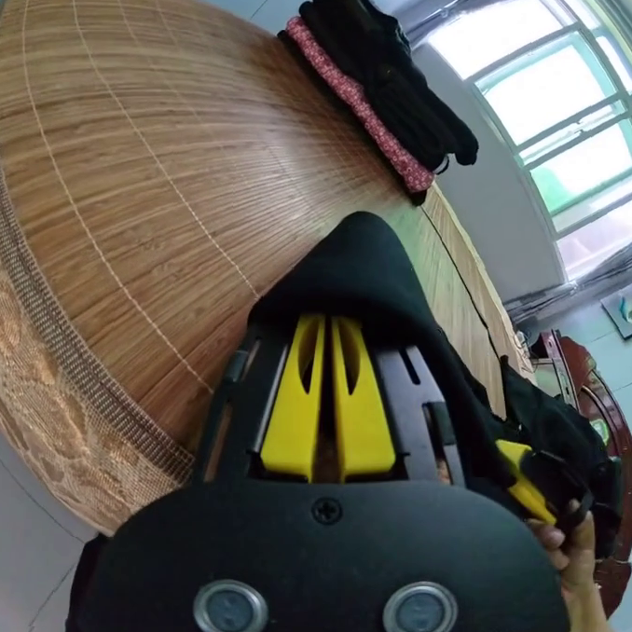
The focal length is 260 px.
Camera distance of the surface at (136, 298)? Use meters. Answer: 0.105 m.
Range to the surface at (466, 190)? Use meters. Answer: 1.644 m.
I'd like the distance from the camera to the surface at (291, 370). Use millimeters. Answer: 87 mm.
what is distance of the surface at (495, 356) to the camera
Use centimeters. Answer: 69.5 cm.
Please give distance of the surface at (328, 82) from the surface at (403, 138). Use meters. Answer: 0.212 m.
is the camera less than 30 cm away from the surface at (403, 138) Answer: No.
